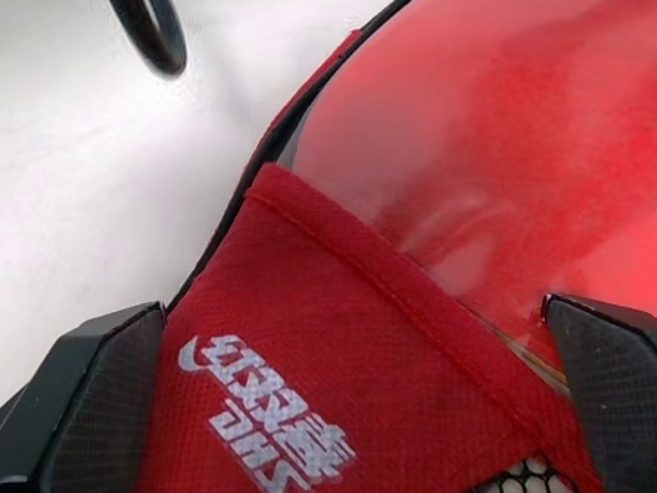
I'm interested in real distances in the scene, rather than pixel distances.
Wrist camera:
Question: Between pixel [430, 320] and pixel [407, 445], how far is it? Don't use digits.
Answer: two centimetres

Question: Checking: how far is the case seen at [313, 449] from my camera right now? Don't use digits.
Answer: nine centimetres

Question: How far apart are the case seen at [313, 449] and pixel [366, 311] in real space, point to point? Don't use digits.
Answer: three centimetres

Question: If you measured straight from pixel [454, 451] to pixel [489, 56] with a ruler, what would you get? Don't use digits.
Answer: eight centimetres

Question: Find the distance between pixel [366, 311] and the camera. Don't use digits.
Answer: ten centimetres

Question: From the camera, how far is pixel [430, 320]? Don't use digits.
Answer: ten centimetres

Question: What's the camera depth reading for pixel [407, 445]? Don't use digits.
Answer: nine centimetres

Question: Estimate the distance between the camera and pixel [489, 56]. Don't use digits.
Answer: thirteen centimetres

